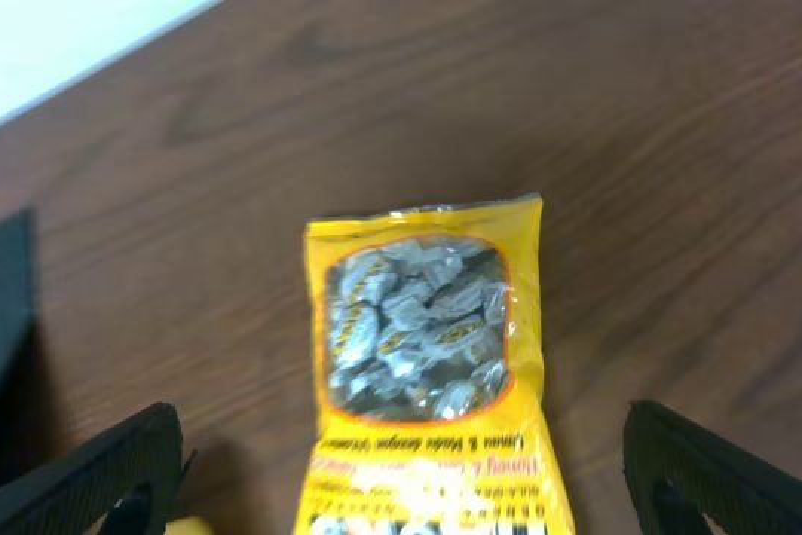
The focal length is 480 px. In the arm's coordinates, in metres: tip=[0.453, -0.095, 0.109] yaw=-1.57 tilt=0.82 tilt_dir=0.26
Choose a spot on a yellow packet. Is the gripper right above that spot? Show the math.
Yellow packet: pixel (434, 465)
Going straight down, the gripper lands at: (463, 442)
Gap right in the image ≈ -0.011 m
Gap up in the image ≈ -0.008 m
Image right, in the arm's axes = (cos(yaw), sin(yaw)) = (cos(-1.57), sin(-1.57)) = (0.001, -1.000)
Image up, in the arm's axes = (-sin(yaw), cos(yaw)) = (1.000, 0.001)
Move = gap right × image right + gap up × image up = -0.011 × (0.001, -1.000) + (-0.008) × (1.000, 0.001) = (-0.008, 0.011) m
Target = tip + move = (0.453, -0.095) + (-0.008, 0.011) = (0.445, -0.084) m
Length of the move = √((-0.008)² + 0.011²) = 0.014 m
Lined up (within 0.02 m)? 0.014 < 0.02, so yes
